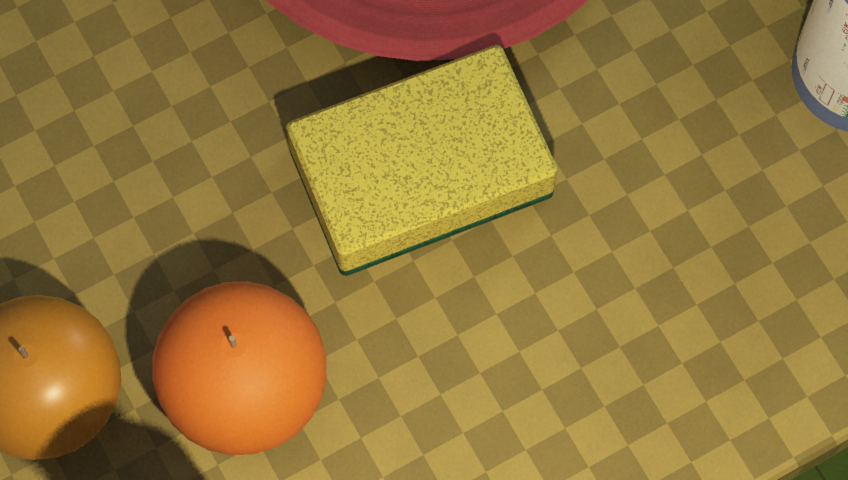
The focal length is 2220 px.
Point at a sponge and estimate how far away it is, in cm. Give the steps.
Pixel: (421, 159)
Edges: (310, 201), (533, 116)
Size in the image = √((533 - 310)² + (201 - 116)²) = 239 px
True size ≈ 10.7 cm
Depth = focal length · true size / size in the image = 2220 · 10.7 / 239 = 99.4 cm
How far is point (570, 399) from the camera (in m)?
0.989
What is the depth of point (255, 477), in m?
0.976
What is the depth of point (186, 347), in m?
0.929
